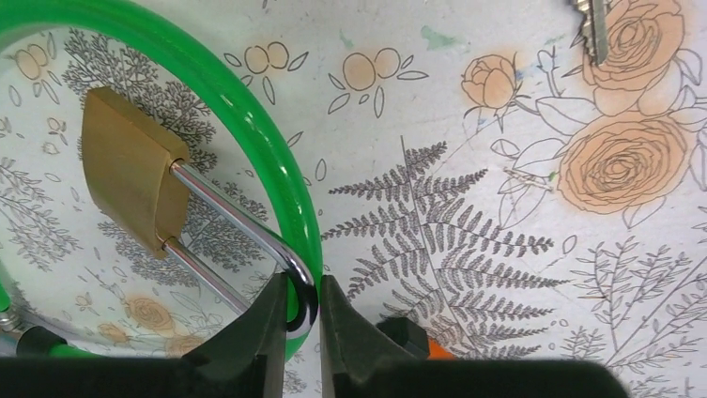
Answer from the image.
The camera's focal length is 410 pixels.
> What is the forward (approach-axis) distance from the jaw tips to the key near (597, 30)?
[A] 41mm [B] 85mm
[A]
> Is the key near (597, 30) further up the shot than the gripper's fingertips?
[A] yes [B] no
[A]
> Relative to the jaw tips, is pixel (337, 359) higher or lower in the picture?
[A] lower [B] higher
[A]
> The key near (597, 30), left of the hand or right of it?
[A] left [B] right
[B]
